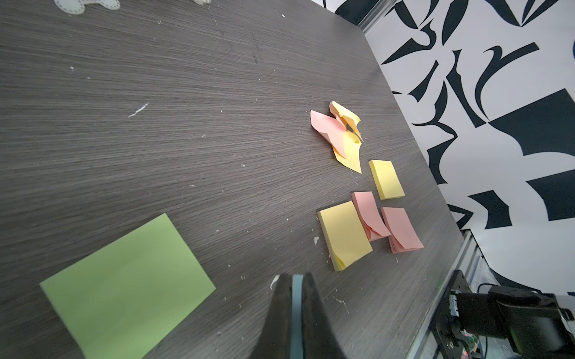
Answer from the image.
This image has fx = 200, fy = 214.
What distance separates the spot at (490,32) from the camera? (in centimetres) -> 52.7 centimetres
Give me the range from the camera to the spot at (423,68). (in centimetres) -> 64.6 centimetres
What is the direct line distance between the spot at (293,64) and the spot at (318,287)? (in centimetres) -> 35.0 centimetres
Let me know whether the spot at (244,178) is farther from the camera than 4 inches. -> yes
